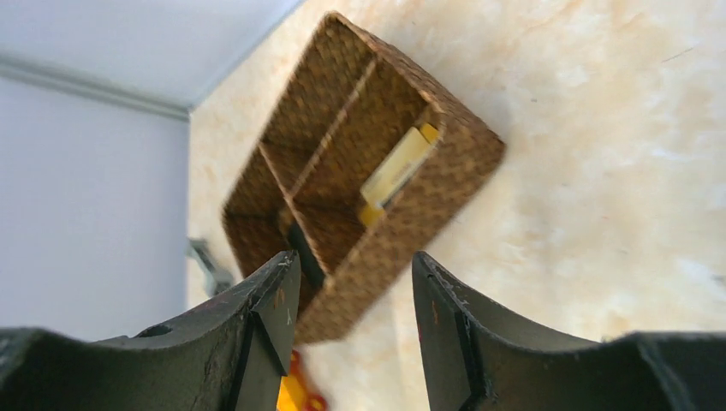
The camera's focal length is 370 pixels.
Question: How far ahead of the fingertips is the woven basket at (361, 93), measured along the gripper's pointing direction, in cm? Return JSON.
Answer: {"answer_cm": 17.3}

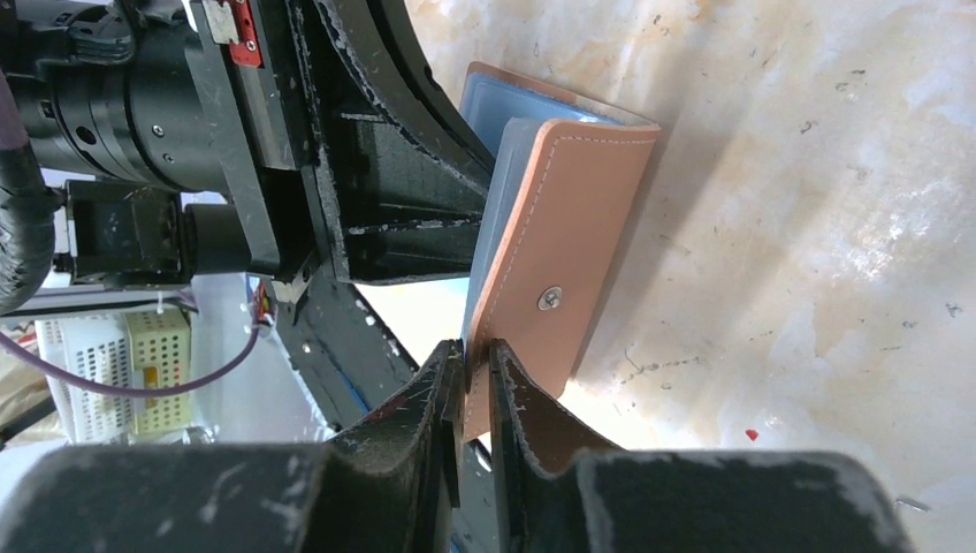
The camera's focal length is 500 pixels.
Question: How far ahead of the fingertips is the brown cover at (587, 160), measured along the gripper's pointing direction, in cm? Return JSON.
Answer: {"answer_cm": 2.9}

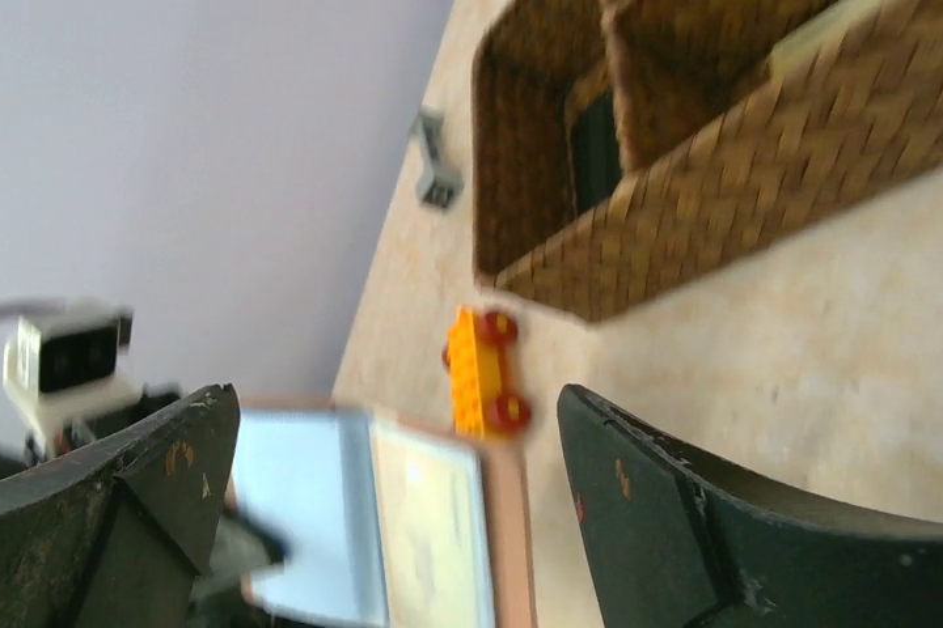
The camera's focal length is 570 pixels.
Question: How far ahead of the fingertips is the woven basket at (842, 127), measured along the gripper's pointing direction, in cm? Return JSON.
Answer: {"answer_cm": 7.9}

